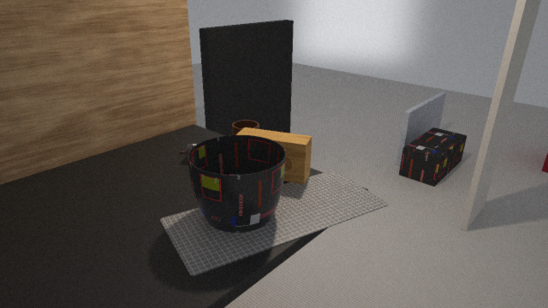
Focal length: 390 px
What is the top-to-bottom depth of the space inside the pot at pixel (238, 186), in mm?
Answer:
146 mm
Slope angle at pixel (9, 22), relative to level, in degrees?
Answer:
90 deg
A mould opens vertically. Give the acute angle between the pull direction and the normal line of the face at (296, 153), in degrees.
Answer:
90 deg
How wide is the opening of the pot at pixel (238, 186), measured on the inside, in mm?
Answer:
203 mm
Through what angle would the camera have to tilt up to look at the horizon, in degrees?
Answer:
24 deg
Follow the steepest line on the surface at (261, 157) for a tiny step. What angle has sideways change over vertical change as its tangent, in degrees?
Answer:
5 deg
